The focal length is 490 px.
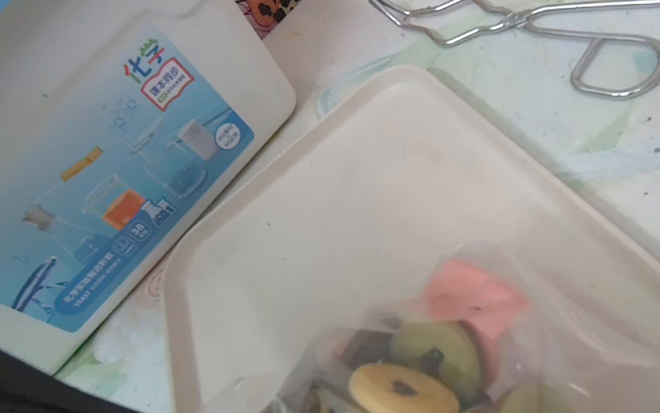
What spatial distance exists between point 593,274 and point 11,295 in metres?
0.337

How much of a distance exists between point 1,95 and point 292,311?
7.49 inches

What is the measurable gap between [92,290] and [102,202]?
0.060 m

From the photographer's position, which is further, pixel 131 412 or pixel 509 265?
pixel 509 265

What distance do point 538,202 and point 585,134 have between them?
4.4cm

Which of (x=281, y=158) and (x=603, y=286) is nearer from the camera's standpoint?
(x=603, y=286)

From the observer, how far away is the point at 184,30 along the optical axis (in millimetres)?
332

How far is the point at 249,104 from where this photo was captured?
0.372 meters

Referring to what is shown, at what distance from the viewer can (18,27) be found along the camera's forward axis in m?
0.294

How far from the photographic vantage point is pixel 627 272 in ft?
0.571

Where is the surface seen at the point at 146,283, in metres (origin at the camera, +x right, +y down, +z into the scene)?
(-0.127, 0.053, 0.380)

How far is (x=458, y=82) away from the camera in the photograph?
306 mm

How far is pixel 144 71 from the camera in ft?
1.081

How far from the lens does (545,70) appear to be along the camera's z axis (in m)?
0.266

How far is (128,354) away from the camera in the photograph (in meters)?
0.346

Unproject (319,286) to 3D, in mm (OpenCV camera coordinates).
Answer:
(-3, 41, 273)

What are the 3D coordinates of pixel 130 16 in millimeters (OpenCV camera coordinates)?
(-113, -103, 316)

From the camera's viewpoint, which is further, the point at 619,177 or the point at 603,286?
the point at 619,177

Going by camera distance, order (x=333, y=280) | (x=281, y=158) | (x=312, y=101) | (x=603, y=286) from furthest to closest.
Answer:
(x=312, y=101), (x=281, y=158), (x=333, y=280), (x=603, y=286)

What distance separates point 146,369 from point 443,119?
0.233m

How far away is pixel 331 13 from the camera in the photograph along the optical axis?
18.66 inches

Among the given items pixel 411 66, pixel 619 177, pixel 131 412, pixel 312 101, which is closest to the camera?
pixel 131 412

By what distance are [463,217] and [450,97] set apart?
0.289 ft
